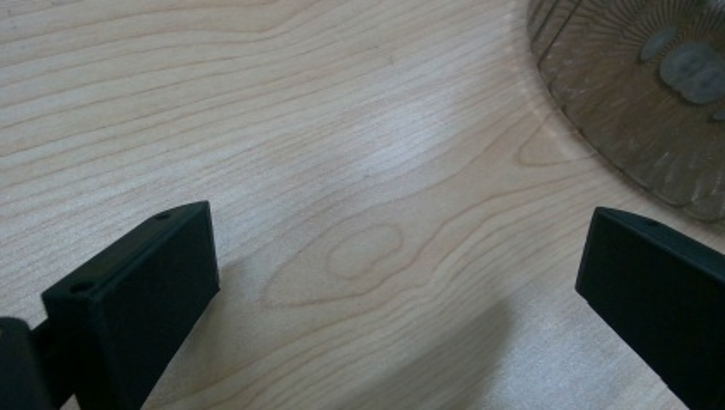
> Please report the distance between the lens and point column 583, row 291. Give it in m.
The depth is 0.086 meters.
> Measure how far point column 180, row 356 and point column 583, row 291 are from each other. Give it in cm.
The distance is about 9.8 centimeters.
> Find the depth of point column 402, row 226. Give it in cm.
Close to 11.3 centimeters.
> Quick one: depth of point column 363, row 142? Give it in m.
Close to 0.124 meters.
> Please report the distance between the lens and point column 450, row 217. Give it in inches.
I'd estimate 4.6 inches.
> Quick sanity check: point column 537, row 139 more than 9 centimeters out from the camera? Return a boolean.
true
